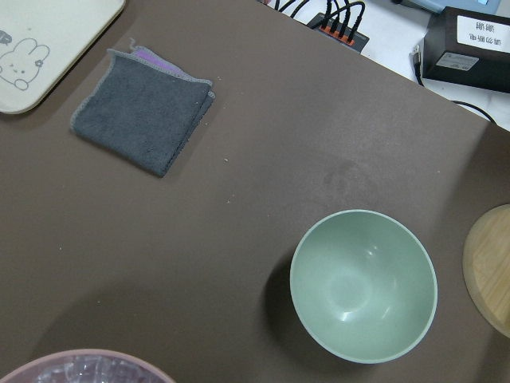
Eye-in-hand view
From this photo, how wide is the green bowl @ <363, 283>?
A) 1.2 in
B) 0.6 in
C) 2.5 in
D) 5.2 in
D

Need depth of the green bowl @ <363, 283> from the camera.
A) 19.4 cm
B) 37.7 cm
B

